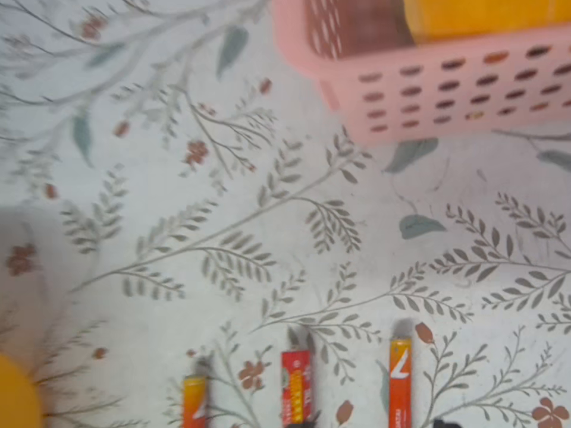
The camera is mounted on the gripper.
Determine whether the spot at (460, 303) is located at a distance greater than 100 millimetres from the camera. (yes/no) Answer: yes
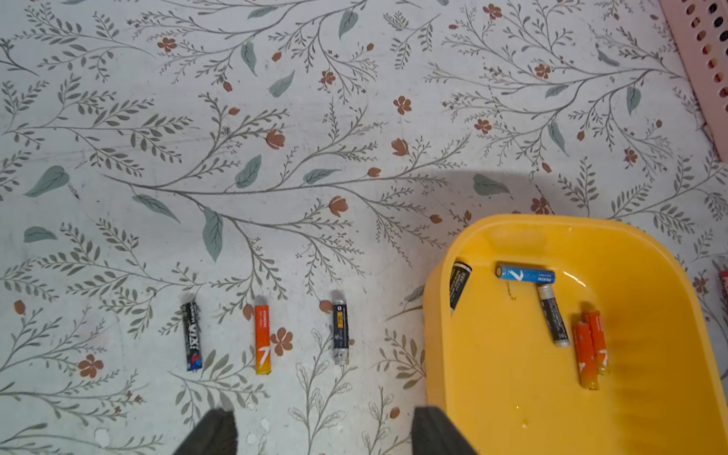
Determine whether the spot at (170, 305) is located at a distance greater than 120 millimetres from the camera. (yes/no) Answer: yes
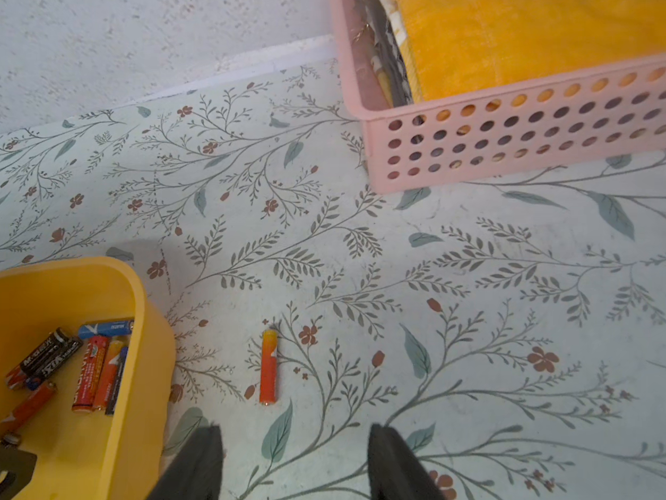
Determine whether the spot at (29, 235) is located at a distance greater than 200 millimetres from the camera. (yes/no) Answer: yes
